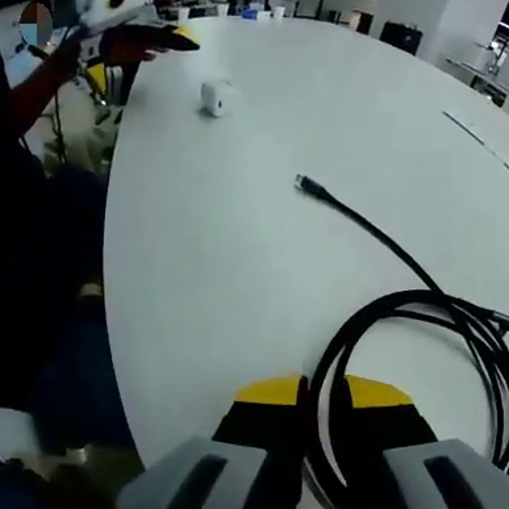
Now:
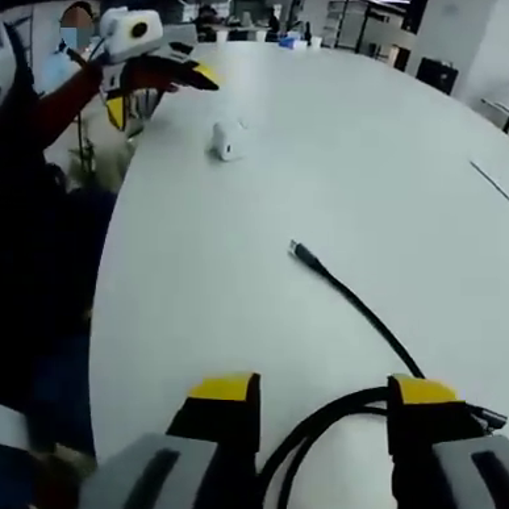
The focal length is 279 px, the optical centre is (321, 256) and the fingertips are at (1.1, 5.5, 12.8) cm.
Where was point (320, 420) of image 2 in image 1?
[353, 325]
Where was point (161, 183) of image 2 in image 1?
[156, 141]
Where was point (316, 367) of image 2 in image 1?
[337, 288]
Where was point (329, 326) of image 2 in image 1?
[344, 246]
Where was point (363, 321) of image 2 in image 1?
[374, 241]
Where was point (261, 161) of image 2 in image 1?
[250, 114]
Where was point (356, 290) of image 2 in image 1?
[363, 215]
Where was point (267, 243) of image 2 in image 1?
[273, 180]
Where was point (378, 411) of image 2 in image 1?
[409, 314]
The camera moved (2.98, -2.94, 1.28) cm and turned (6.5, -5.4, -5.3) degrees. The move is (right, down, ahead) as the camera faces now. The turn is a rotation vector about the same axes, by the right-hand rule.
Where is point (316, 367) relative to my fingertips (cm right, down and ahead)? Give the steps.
In image 1: (337, 288)
Lens distortion: too large to triangulate
Depth ≈ 16.4 cm
Right of the camera ≈ -0.3 cm
Down from the camera ≈ 6.9 cm
From the fingertips = (right, down, depth) − fingertips = (-0.3, 6.9, 16.4) − (1.1, 5.5, 12.8) = (-1.4, 1.4, 3.6) cm
Between the fingers? no
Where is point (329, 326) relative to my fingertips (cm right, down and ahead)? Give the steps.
In image 1: (344, 246)
Lens distortion: small
Without the rotation = (344, 246) rotated by (-6.5, 5.4, 5.3) degrees = (370, 281)
Disparity in y = 281 − 326 = -45 px
Pixels from centre = 281 − 256 = 25 px
Depth = (focal length × move down − pixels from centre × move ahead) / disparity = (279 × (-2.94) − 25 × 1.28) / (-45) = (-820.26 − 32) / (-45) = -852.26 / (-45) = 18.9 cm
Right of the camera ≈ 0.5 cm
Down from the camera ≈ 4.9 cm
From the fingertips = (right, down, depth) − fingertips = (0.5, 4.9, 18.9) − (1.1, 5.5, 12.8) = (-0.6, -0.6, 6.1) cm
Between the fingers? no
